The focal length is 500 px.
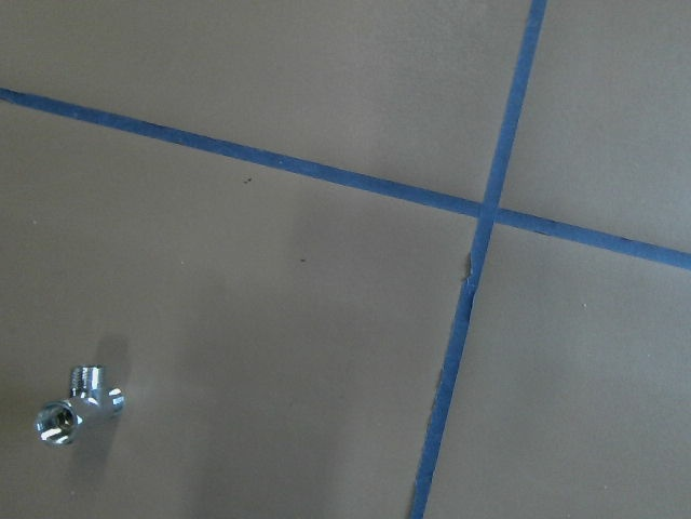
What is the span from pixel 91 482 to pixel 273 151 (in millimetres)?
250

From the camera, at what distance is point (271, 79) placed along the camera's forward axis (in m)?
0.343

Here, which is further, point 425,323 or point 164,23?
point 164,23

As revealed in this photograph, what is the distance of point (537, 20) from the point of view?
1.111 ft

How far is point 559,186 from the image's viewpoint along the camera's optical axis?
0.329 m

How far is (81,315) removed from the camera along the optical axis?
336 mm

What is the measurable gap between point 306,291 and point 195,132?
13.3 cm

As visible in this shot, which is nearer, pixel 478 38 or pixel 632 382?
pixel 632 382

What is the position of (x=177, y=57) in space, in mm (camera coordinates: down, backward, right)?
(-139, -347, -118)

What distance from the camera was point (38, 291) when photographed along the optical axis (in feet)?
1.109

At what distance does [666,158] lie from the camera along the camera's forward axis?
12.91 inches

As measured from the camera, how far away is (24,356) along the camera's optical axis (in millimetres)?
335

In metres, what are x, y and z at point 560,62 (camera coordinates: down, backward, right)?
(-0.132, -0.336, 0.144)

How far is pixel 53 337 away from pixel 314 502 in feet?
0.673

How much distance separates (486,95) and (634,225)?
12.9cm

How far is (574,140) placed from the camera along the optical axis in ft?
1.087

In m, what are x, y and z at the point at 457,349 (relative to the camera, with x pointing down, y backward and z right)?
(0.060, -0.324, 0.072)

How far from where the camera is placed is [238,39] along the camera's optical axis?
34.6cm

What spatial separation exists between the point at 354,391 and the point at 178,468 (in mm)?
125

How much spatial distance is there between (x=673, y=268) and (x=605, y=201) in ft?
0.199
